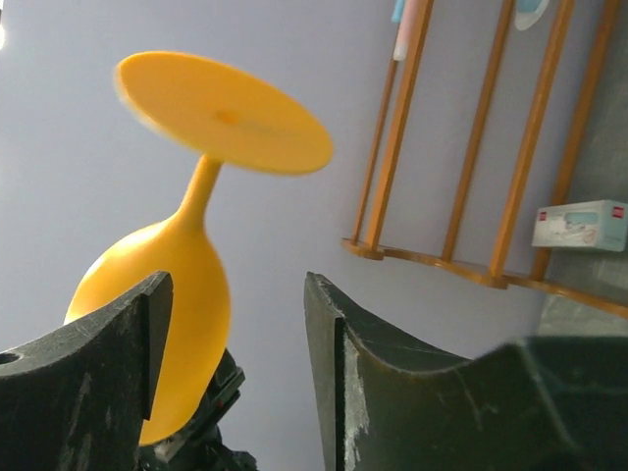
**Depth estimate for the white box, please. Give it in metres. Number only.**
0.497

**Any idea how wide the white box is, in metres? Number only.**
0.053

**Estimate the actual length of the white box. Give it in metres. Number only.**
0.106

